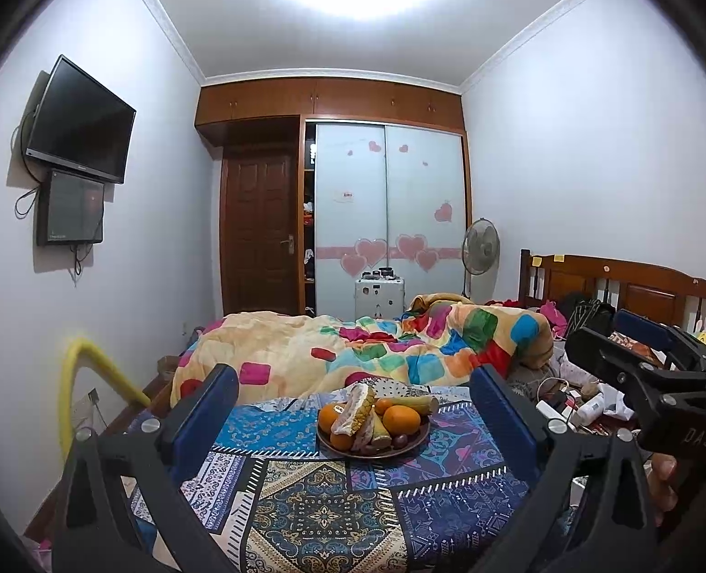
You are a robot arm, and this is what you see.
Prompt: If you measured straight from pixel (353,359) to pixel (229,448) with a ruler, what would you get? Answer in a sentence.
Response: distance from pixel (353,359) to pixel (229,448) is roughly 0.48 metres

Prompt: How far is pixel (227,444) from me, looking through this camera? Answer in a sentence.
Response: The camera sees pixel (227,444) at a depth of 0.39 metres.

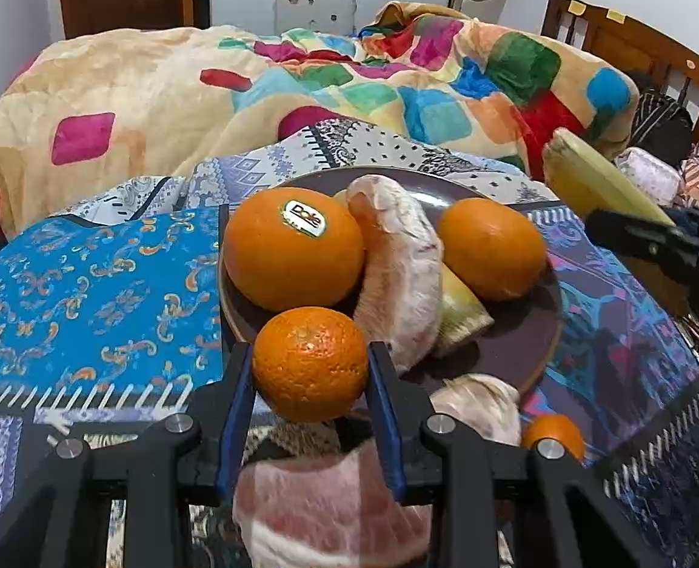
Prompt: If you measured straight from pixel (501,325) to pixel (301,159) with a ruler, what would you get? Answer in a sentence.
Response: distance from pixel (501,325) to pixel (301,159) is roughly 0.27 metres

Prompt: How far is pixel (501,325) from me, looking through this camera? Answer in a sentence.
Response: The camera sees pixel (501,325) at a depth of 0.19 metres.

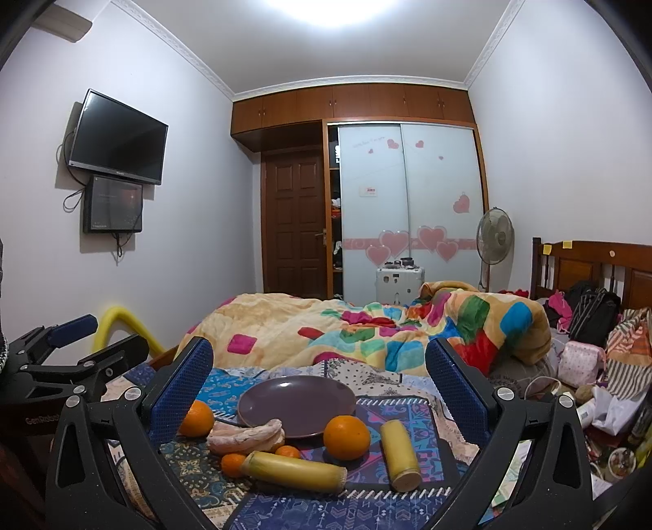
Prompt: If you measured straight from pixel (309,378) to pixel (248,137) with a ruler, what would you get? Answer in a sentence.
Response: distance from pixel (309,378) to pixel (248,137) is roughly 2.68 metres

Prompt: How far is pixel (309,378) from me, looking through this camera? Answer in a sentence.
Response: The camera sees pixel (309,378) at a depth of 0.47 metres.

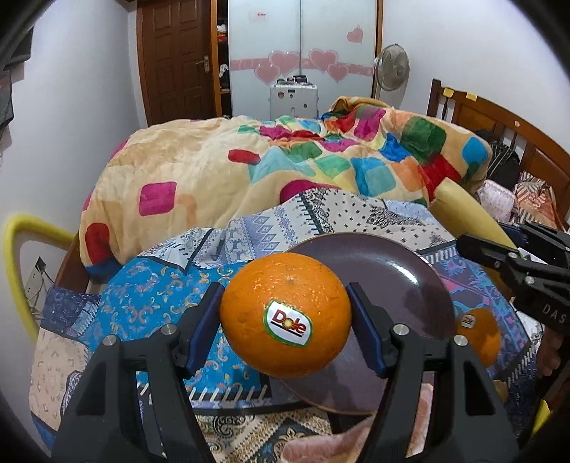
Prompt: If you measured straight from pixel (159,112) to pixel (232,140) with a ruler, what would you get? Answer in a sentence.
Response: distance from pixel (159,112) to pixel (232,140) is roughly 2.10 metres

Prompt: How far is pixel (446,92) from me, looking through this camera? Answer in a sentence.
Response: The camera sees pixel (446,92) at a depth of 0.97 metres.

